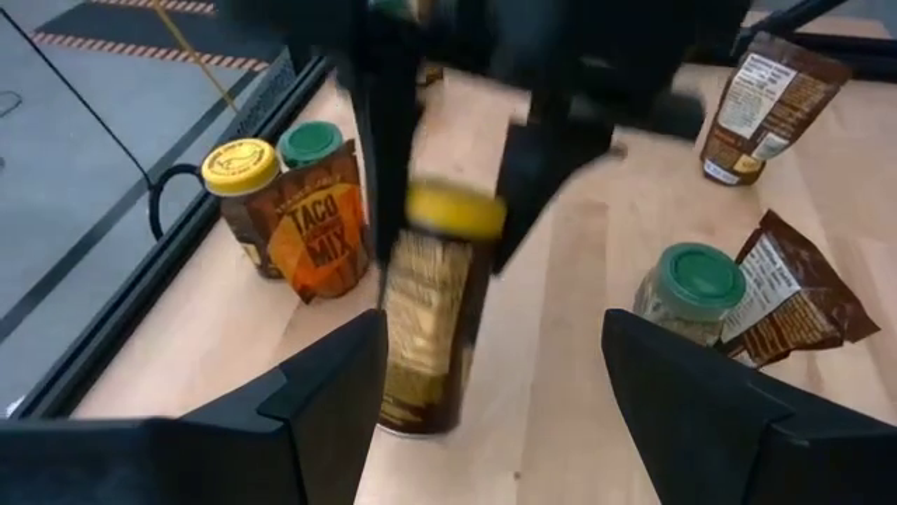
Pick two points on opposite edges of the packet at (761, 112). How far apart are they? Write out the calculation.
Physical size ≈ 7.2 cm
Edges: (725, 90), (799, 135)
Size in pixels = √((799 - 725)² + (135 - 90)²) = 87 px
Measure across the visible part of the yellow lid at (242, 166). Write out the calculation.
Physical size ≈ 4.7 cm
Edges: (203, 178), (275, 156)
Size in pixels = √((275 - 203)² + (178 - 156)²) = 75 px
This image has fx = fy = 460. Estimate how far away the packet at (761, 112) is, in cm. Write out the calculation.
Depth = focal length · physical size / size in pixels = 460 · 7.2 / 87 = 38.1 cm
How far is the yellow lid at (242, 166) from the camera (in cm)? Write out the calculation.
Depth = focal length · physical size / size in pixels = 460 · 4.7 / 75 = 28.8 cm
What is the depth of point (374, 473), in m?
0.277
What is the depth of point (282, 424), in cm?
5.8
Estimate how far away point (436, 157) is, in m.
0.468
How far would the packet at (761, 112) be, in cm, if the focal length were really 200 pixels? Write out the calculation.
Depth = focal length · physical size / size in pixels = 200 · 7.2 / 87 = 16.6 cm
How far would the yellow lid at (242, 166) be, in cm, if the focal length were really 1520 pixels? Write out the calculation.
Depth = focal length · physical size / size in pixels = 1520 · 4.7 / 75 = 95.3 cm
